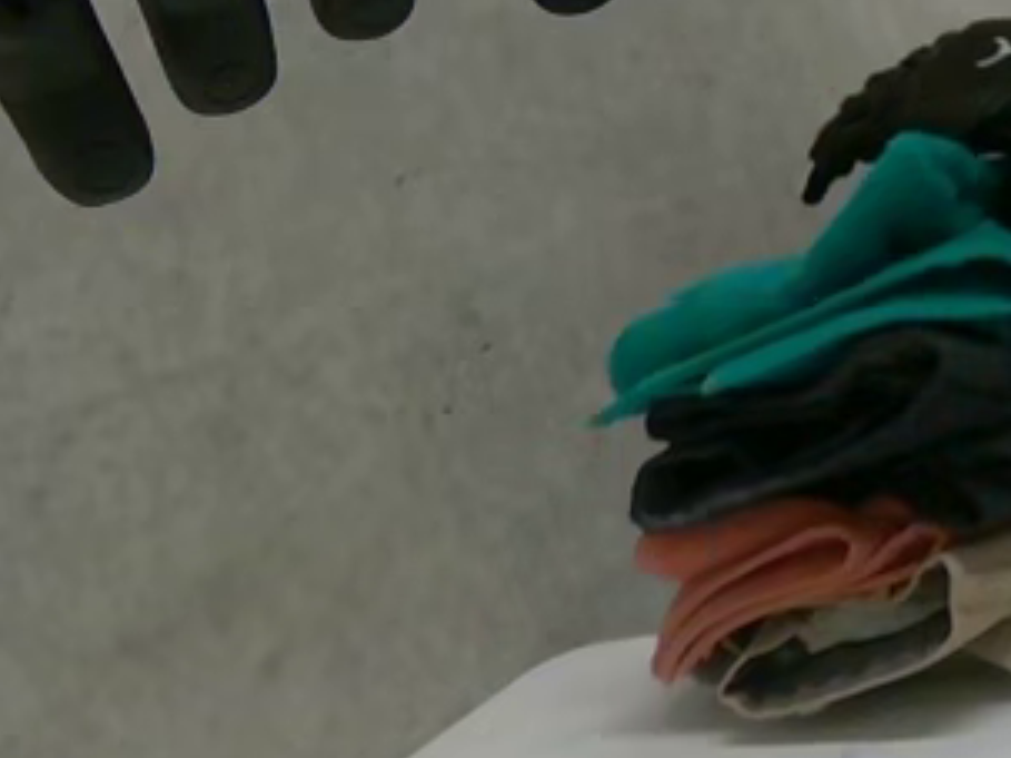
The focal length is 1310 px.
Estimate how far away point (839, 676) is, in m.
0.641
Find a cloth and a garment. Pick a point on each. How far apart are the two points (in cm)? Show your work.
Cloth: at (972, 425), depth ≈ 59.9 cm
Garment: at (779, 559), depth ≈ 64.6 cm
Gap across the image ≈ 10.5 cm
Depth gap = 64.6 − 59.9 = 4.7 cm
Straight-line distance = √(gap across the image² + depth gap²) = √(10.5² + 4.7²) = 11.5 cm
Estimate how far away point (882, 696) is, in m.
0.668
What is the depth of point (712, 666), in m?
0.696
